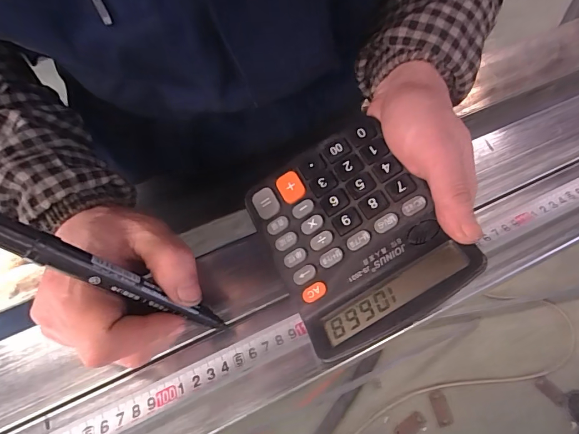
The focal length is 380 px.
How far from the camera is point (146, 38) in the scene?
8.48 inches

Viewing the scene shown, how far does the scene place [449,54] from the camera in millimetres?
241

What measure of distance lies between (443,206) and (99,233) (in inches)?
8.06

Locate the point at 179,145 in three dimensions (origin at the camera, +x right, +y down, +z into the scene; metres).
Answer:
(-0.100, -0.066, 0.375)

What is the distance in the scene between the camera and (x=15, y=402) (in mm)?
264

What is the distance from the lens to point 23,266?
1.261 ft

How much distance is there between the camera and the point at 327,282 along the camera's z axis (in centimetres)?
24.7

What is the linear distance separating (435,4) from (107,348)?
11.11 inches

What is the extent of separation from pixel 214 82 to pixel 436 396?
1.08 metres

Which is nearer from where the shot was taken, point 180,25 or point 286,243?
point 180,25

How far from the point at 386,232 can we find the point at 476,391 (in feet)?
3.35

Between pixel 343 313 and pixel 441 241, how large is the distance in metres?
0.08

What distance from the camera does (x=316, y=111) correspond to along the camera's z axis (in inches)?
15.56

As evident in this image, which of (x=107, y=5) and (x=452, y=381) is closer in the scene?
(x=107, y=5)

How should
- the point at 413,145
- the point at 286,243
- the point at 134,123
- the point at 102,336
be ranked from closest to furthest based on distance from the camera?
the point at 102,336, the point at 413,145, the point at 286,243, the point at 134,123

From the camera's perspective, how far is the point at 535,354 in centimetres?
102.1

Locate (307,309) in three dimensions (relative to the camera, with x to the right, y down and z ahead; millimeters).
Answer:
(13, 61, 245)

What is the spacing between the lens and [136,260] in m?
0.24

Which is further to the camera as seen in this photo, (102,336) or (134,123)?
(134,123)

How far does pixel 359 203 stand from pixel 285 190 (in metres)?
0.06

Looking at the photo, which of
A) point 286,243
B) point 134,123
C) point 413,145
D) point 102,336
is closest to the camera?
point 102,336

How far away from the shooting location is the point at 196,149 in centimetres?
37.6

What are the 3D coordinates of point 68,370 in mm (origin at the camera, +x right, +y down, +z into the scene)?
(-147, 104, 271)
